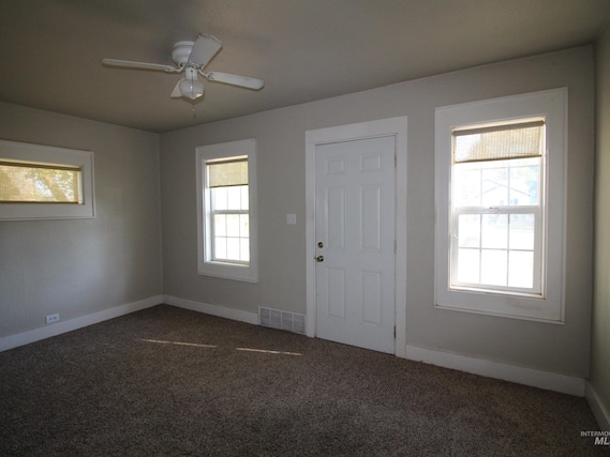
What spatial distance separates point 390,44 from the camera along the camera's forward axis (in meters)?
2.38

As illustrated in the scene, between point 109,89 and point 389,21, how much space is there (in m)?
2.53

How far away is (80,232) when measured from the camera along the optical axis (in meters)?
3.98

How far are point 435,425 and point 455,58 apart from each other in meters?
2.66

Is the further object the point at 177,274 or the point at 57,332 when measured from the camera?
the point at 177,274

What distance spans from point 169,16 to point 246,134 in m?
2.10

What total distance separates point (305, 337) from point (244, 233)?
149 cm

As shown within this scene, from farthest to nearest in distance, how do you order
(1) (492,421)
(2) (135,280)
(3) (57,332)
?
(2) (135,280)
(3) (57,332)
(1) (492,421)

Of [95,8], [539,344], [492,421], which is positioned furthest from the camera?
[539,344]

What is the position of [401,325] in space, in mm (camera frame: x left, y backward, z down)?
(-906, -3202, 923)

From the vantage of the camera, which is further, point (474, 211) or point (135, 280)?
point (135, 280)

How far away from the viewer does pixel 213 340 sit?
11.6 ft

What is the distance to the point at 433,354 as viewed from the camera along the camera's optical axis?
3063mm

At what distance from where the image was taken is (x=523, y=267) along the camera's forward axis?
2.79 m

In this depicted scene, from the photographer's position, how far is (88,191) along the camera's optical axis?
13.2 ft

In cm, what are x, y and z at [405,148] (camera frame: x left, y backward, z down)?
(-92, -313, -74)

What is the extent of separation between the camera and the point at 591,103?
2.48 meters

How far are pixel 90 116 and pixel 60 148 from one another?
514 millimetres

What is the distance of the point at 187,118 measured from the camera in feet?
13.4

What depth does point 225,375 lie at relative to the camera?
2.83 m

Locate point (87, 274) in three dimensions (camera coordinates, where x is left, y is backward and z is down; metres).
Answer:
(2.72, -4.04, 0.58)

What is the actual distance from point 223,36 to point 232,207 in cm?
240
